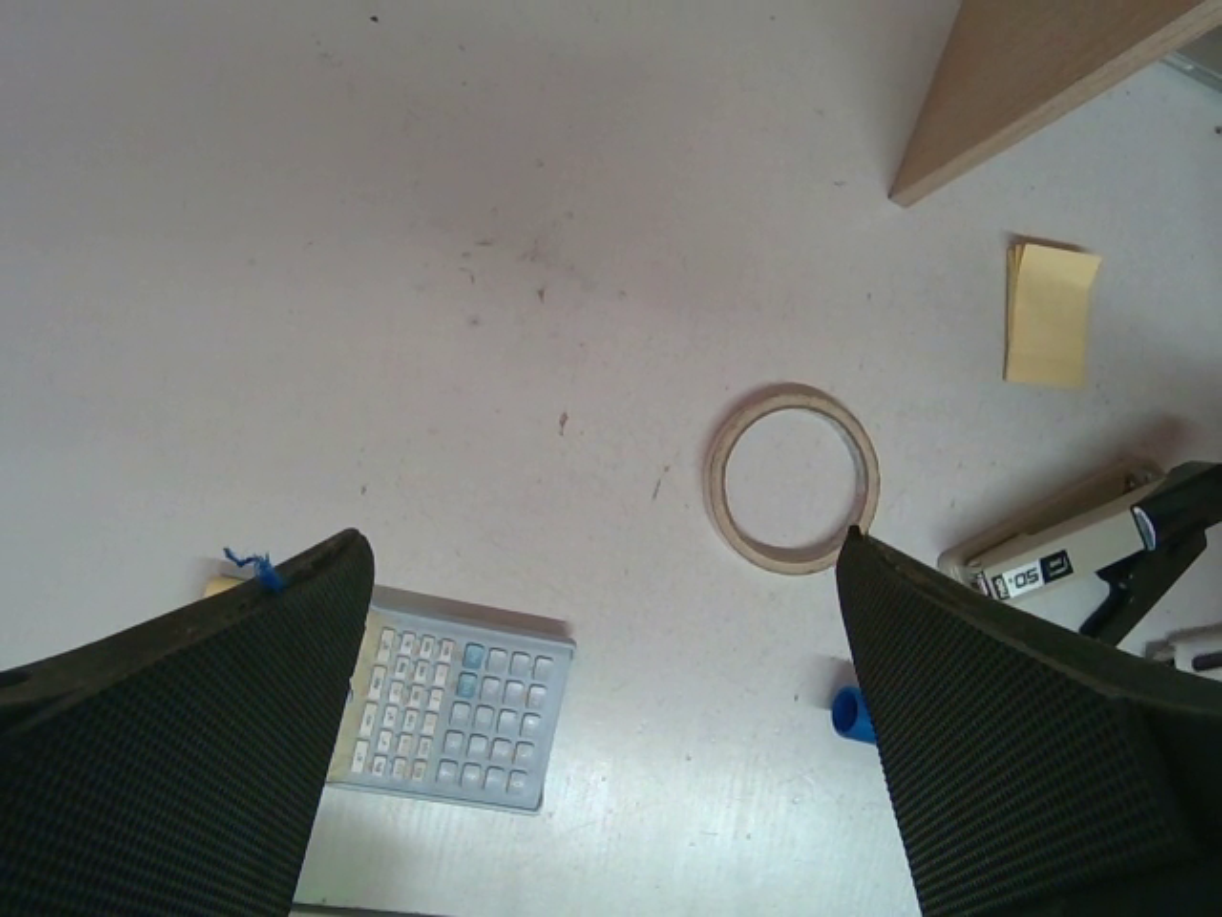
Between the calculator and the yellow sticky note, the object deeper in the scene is the yellow sticky note.
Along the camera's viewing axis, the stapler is 0.372 m out.
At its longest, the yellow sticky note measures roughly 0.076 m.
